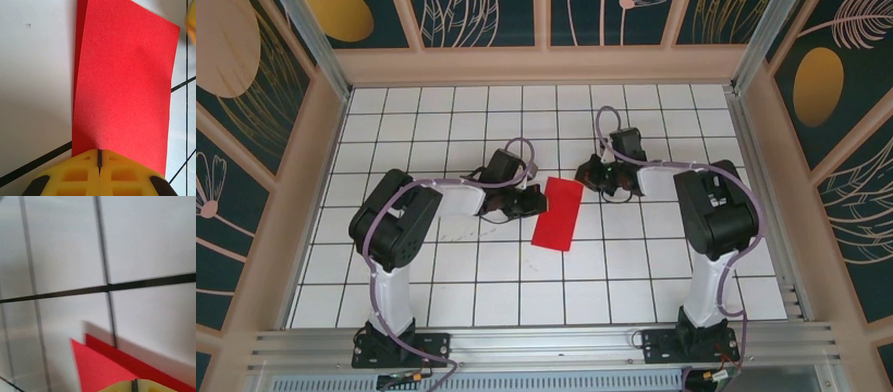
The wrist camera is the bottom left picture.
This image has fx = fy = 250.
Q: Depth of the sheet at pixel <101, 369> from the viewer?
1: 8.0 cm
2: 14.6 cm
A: 2
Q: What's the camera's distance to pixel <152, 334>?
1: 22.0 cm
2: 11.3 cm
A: 2
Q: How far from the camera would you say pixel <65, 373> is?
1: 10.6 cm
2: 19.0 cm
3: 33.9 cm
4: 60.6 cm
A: 2
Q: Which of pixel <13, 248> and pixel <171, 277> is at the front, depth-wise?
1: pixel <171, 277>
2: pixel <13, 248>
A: 1
